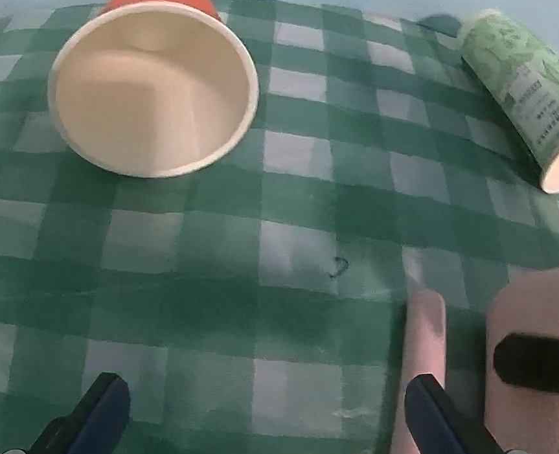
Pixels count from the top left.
From the viewpoint of this photo, the spot at pixel [181, 249] is 0.17 meters away.
When the spot at pixel [441, 135] and the spot at pixel [256, 195] are compared by camera distance, the farther is the spot at pixel [441, 135].
The depth at the spot at pixel [557, 49] is 0.32 meters.
The z-distance from the camera to the spot at pixel [401, 57] is 0.28 meters.
The spot at pixel [403, 90] appears at a camera distance of 0.25 meters.
